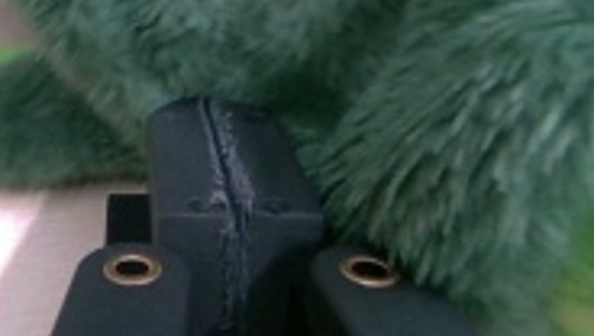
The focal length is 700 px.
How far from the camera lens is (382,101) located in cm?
7.9

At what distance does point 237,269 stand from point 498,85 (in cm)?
3.3

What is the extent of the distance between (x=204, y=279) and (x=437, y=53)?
0.035 meters

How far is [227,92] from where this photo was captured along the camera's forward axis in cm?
9.3

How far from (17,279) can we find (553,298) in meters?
0.079

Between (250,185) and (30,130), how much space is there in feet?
0.173

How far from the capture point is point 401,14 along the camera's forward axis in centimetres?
8.3

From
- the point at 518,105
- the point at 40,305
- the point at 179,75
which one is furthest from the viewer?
the point at 40,305

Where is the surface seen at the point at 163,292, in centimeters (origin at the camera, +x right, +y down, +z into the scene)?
(-1.3, 1.2, 6.8)

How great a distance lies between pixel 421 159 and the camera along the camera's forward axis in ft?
0.244

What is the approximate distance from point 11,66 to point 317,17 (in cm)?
6.0

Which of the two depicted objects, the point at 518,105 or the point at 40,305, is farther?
the point at 40,305

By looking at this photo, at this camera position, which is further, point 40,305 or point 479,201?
point 40,305

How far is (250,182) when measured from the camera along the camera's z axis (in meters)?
0.084

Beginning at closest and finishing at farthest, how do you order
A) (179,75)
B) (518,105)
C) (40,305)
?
(518,105)
(179,75)
(40,305)

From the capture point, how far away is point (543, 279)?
0.077m

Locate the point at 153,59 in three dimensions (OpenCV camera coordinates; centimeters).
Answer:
(-1.9, -1.4, 9.0)

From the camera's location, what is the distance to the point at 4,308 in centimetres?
11.0

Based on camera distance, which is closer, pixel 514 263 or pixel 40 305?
pixel 514 263

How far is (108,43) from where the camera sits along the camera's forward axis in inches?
3.48

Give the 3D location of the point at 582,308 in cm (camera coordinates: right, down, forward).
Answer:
(2.9, 1.4, 8.3)

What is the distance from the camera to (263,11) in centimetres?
10.1
